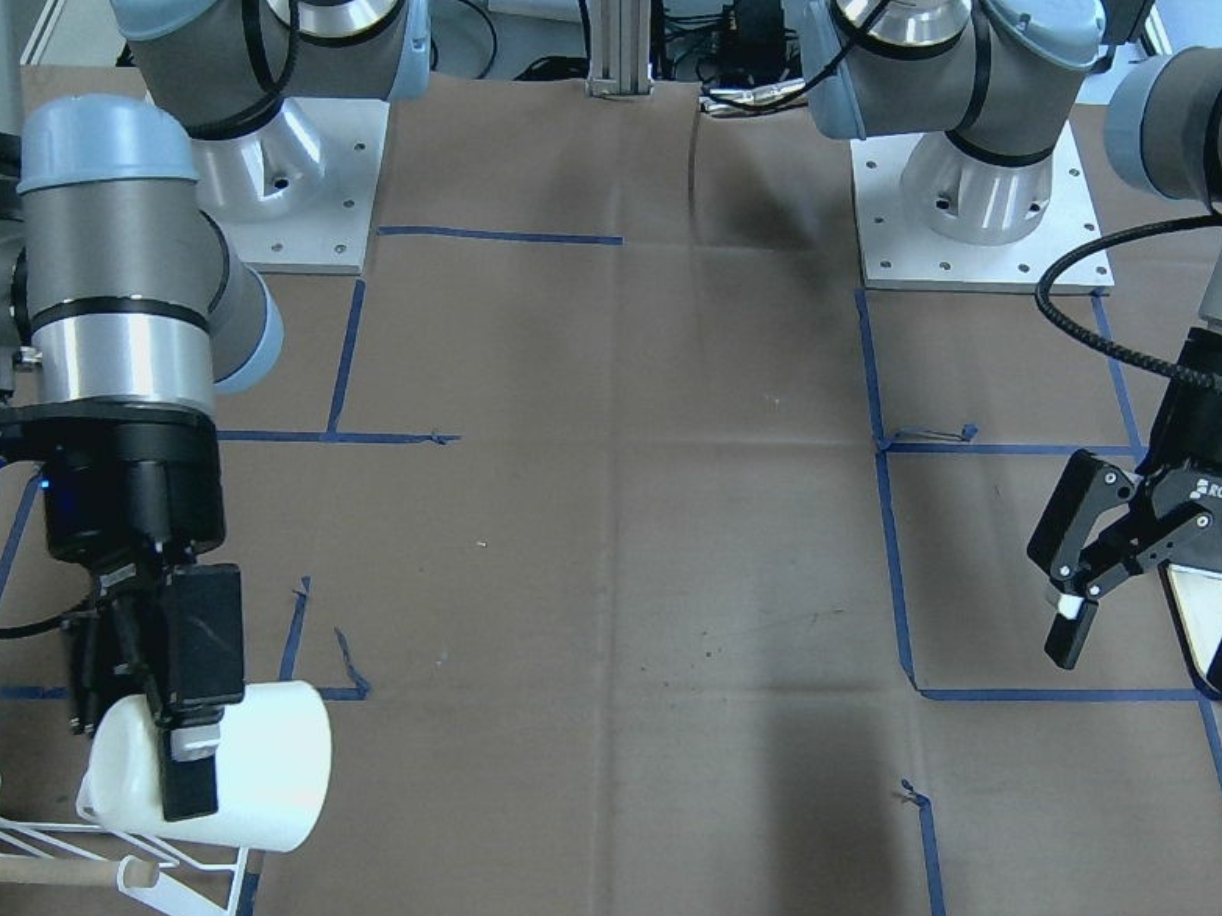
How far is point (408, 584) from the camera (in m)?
0.896
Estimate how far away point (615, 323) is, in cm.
103.9
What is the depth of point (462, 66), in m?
2.265
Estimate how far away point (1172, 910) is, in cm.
79.5
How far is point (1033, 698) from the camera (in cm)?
86.9
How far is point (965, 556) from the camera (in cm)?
93.5
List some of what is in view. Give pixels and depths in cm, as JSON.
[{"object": "black power adapter", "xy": [753, 24], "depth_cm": 223.5}]
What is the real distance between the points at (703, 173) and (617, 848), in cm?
70.1
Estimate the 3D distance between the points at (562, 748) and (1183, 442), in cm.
51.1
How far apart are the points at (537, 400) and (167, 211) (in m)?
0.495
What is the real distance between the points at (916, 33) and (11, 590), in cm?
86.2
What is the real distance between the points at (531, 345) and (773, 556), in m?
0.313
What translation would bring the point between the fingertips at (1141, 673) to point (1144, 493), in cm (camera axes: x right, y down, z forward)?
-1.6, -8.9, -4.4
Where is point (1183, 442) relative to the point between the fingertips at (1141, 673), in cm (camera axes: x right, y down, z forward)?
-0.4, -11.2, -5.7
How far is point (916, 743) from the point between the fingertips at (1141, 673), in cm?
31.4
